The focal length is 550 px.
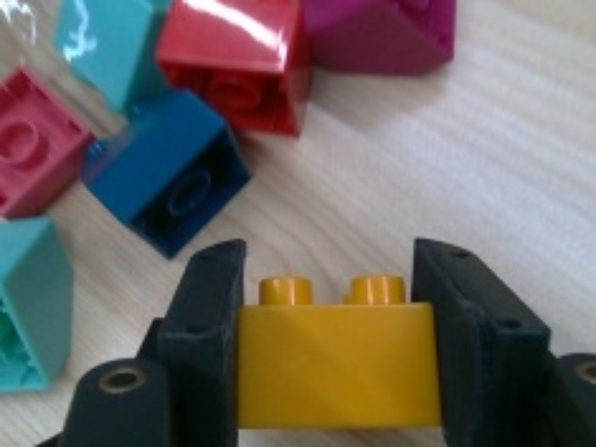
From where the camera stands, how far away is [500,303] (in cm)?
7.6

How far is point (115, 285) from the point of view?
0.469 ft

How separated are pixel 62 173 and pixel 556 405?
128mm

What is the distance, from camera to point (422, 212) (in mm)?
142

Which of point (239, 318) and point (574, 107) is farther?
point (574, 107)

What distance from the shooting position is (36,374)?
0.131 m

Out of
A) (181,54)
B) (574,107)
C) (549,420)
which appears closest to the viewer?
(549,420)

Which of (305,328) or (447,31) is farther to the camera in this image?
(447,31)

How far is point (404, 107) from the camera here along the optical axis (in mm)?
151

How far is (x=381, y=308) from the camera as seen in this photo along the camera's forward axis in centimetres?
8.8

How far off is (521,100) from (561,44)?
21 millimetres

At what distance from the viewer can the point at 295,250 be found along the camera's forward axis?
141 mm

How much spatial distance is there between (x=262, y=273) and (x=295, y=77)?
4.9cm

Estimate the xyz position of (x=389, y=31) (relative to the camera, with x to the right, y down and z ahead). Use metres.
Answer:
(0.022, -0.047, 0.137)

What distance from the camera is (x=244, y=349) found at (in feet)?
0.284

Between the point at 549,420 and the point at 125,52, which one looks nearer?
the point at 549,420

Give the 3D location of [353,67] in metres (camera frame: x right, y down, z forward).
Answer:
(0.015, -0.042, 0.152)

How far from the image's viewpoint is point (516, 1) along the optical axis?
0.158 m

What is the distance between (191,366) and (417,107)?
10.5 cm

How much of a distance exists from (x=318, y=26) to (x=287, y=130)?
0.027 meters

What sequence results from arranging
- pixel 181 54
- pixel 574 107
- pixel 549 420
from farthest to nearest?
pixel 574 107, pixel 181 54, pixel 549 420

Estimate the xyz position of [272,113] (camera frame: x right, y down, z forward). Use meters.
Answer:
(-0.007, -0.029, 0.146)

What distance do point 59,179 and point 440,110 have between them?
0.339ft
